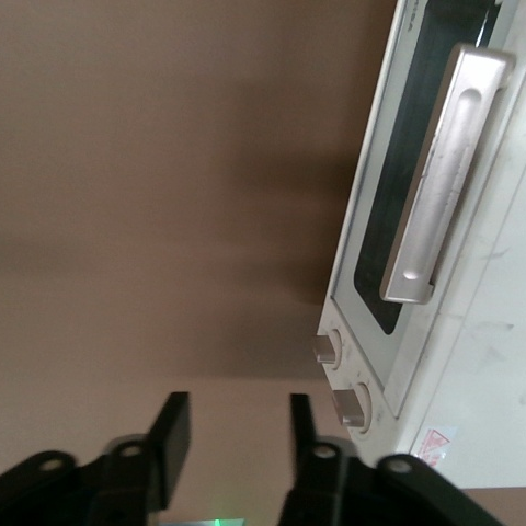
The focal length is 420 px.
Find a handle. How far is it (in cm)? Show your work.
Pixel: (446, 176)
Opposite edges: (401, 302), (485, 49)
Apparent size = sqrt((485 - 401)**2 + (302 - 49)**2) = 267 px
Physical size ~ 13.1 cm
Distance = focal length * physical size / apparent size = 420 * 13.1 / 267 = 20.6 cm
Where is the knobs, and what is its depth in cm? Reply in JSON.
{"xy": [351, 408], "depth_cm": 31.2}
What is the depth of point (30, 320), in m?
0.408
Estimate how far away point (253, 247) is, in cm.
41.5
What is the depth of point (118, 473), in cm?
9.7
